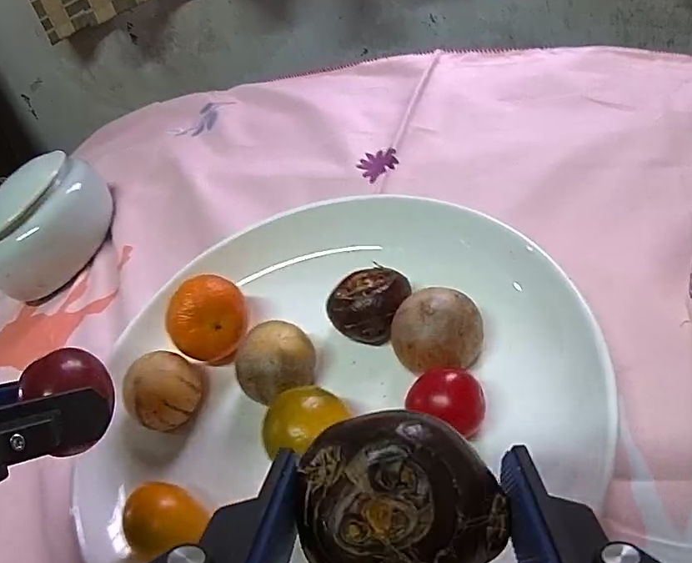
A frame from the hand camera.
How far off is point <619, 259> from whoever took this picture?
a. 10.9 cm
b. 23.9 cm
b.

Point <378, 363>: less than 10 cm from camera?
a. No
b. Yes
a.

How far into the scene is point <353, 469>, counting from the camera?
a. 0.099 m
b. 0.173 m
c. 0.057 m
a.

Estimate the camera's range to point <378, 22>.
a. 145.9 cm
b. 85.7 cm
b.

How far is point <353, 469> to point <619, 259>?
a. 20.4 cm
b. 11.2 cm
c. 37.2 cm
a.

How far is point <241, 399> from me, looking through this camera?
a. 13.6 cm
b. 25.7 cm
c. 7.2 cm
b.

